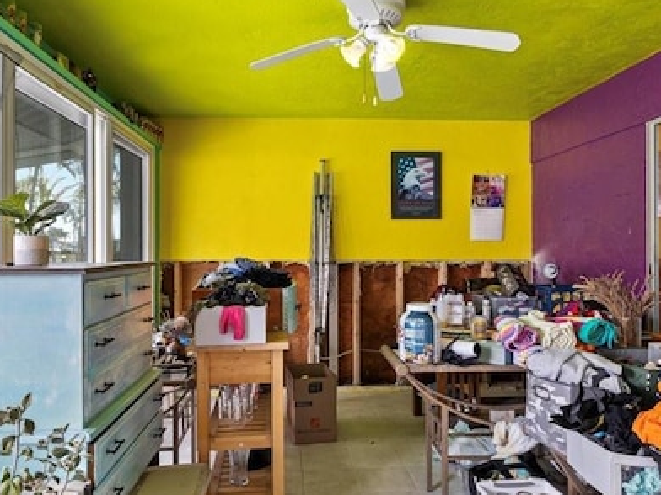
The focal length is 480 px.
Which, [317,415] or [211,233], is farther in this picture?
[211,233]

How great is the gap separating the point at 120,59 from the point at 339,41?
1706mm

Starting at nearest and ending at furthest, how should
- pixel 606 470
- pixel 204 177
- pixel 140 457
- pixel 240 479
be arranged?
pixel 606 470
pixel 140 457
pixel 240 479
pixel 204 177

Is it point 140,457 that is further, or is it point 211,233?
point 211,233

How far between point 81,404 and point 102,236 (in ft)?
6.89

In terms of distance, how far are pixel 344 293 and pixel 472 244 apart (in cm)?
142

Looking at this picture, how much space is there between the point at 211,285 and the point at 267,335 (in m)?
0.39

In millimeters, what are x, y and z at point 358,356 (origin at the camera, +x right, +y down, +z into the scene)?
(273, 1112, 4825)

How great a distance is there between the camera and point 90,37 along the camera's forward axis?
111 inches

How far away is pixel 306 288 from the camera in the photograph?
4810mm

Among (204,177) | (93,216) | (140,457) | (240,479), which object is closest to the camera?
(140,457)

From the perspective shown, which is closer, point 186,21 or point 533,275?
point 186,21

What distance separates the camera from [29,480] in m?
1.32

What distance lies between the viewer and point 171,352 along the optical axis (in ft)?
9.49

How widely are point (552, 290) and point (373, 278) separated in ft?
5.82

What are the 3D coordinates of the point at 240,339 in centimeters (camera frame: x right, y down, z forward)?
(-42, 42, 215)

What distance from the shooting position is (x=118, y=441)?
1767mm

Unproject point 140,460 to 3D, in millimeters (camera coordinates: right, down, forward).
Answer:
(-841, 945, 2050)

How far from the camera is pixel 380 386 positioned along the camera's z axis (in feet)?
15.9

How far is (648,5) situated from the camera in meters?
2.65

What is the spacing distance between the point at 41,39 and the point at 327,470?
3.01 metres

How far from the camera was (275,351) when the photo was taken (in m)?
2.18

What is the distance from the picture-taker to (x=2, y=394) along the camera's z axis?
1491mm
